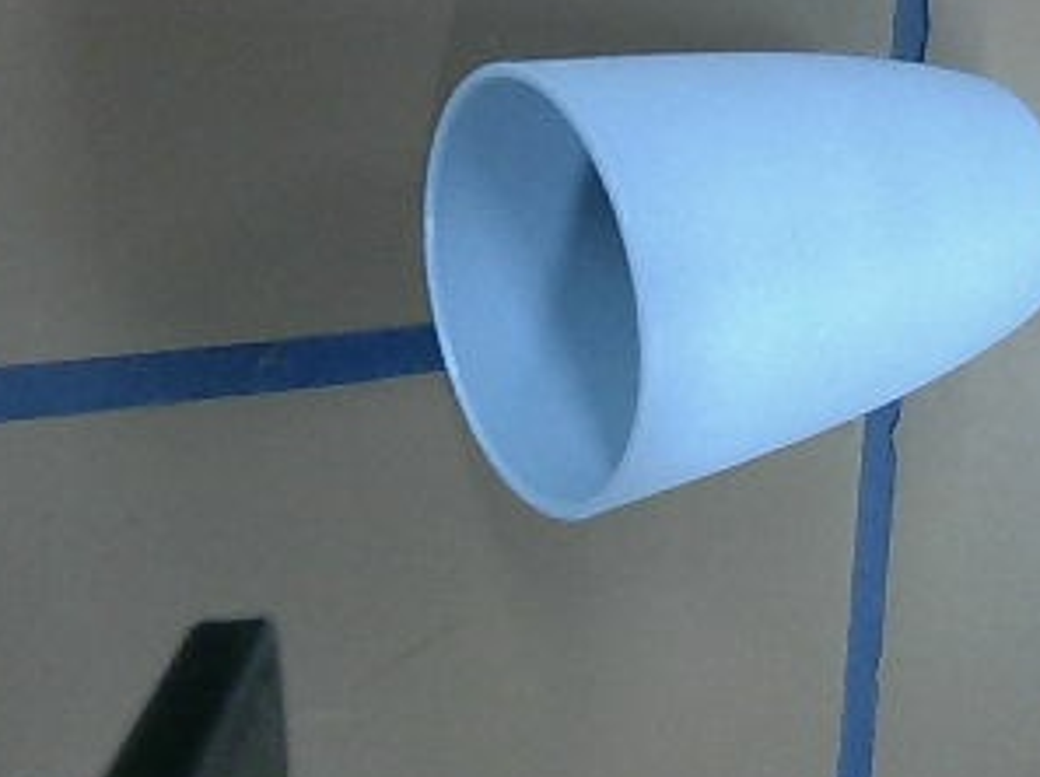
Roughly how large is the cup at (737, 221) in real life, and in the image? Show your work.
Real size ≈ 12.1 cm
Opposite edges: (435, 328), (1030, 118)
Size in the image = √((1030 - 435)² + (328 - 118)²) = 631 px
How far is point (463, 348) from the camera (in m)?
0.301
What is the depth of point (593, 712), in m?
0.350
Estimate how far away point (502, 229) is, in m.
0.303
